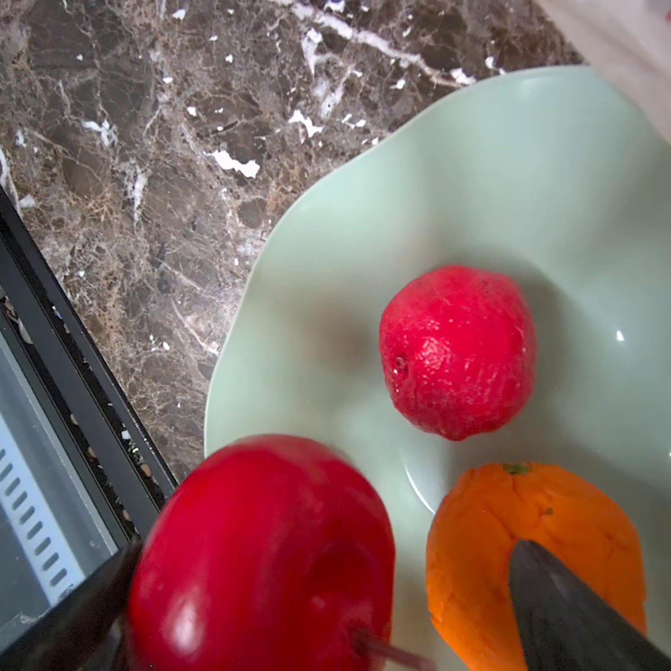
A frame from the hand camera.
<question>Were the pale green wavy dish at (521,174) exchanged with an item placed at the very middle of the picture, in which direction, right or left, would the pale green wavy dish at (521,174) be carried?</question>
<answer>left</answer>
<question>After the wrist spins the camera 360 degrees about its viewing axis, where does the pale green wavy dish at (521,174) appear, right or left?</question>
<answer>right</answer>
